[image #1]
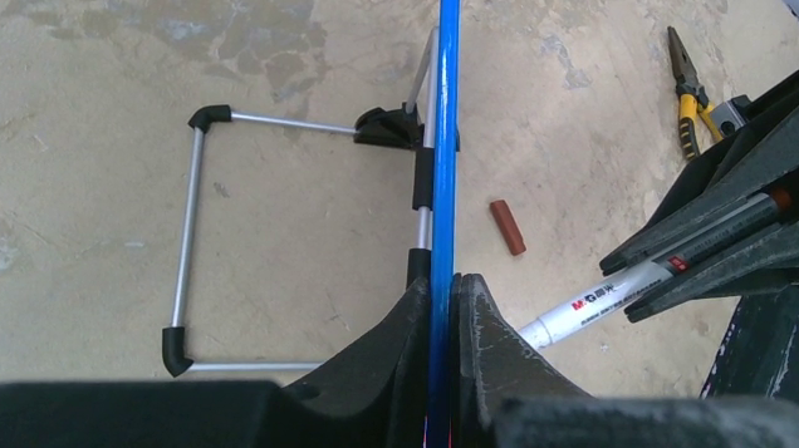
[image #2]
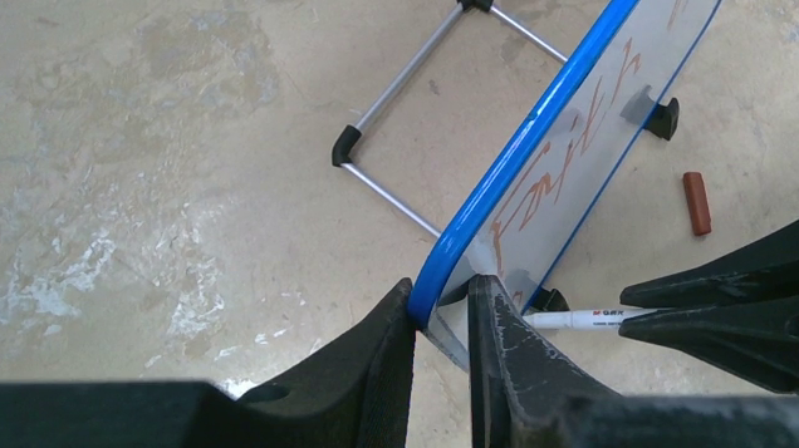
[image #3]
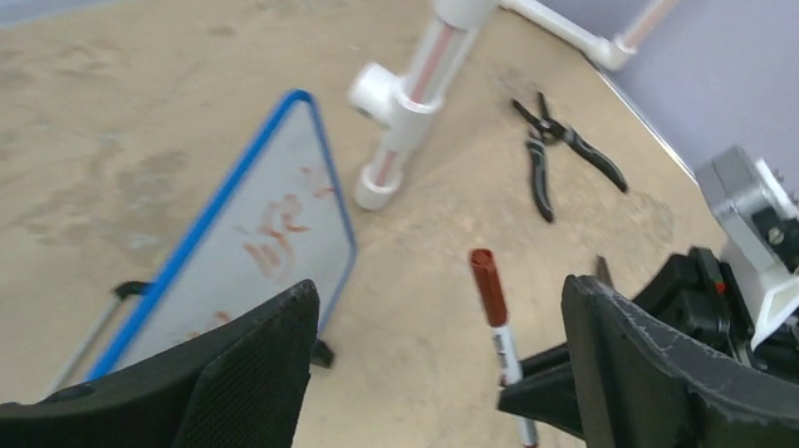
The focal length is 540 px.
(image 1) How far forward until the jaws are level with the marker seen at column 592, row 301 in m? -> 0.007
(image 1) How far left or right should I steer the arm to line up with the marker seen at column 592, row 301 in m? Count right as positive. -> 0.043
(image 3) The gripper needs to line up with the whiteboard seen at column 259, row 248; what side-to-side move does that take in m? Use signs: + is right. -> -0.115
